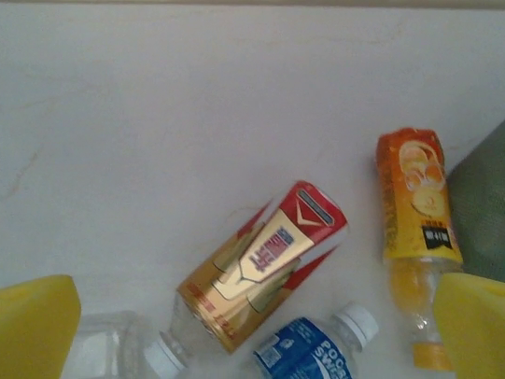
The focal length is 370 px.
[request] After mirroring the image top-to-bottom, is the yellow-orange label at (410, 159) on the right or left side?
[reply] Right
[request] In a NumPy image array indexed as img[row, col] with row 0 at the top, is the row index of the yellow cap at (430, 357) larger than that of the yellow-orange label at (410, 159)?
[reply] Yes
